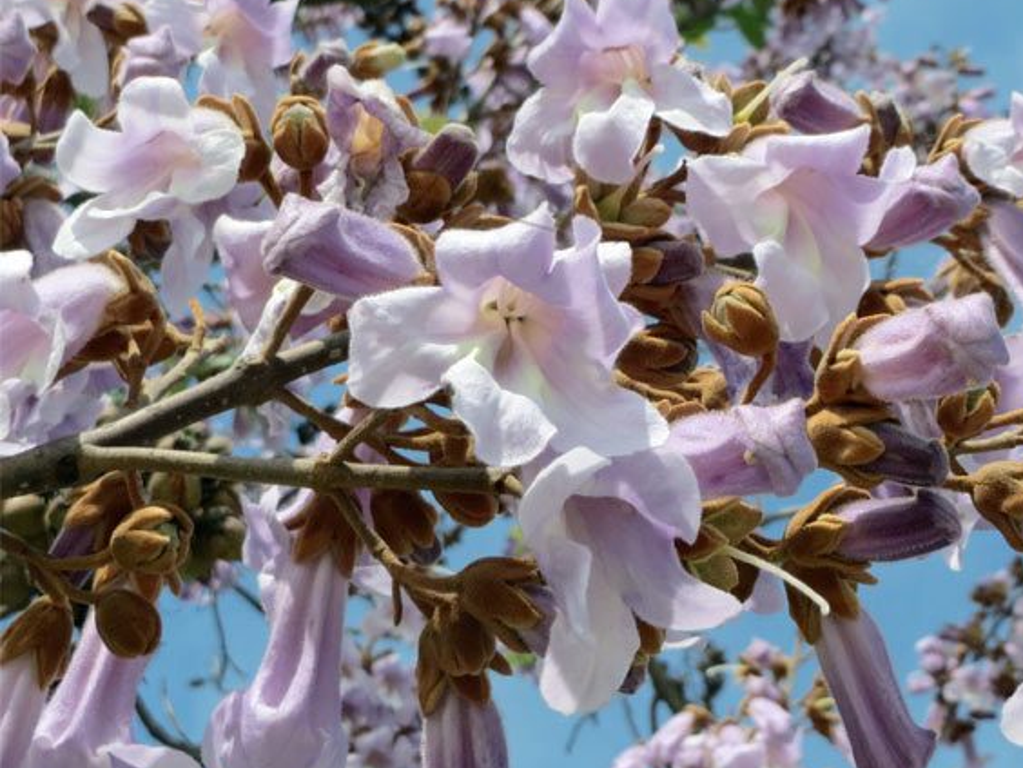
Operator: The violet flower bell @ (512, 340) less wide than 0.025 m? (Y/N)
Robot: N
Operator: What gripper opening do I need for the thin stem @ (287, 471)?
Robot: 0.004 m
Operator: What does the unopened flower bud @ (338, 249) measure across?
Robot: 0.014 m
